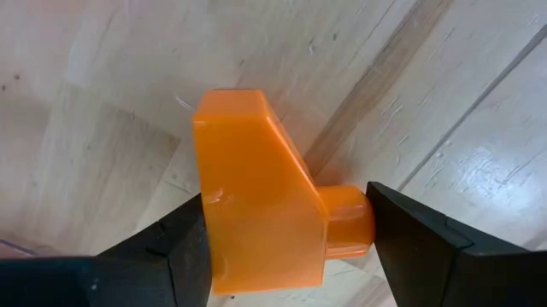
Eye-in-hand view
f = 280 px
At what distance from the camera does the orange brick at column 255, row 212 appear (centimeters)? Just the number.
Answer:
7.8
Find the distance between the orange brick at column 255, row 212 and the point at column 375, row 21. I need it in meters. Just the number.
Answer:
0.073
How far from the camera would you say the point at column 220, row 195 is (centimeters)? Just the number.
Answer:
7.5
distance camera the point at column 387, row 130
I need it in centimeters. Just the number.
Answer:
10.9
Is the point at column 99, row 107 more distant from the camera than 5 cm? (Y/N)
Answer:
Y
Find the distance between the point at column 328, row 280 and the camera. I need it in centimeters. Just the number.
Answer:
14.1
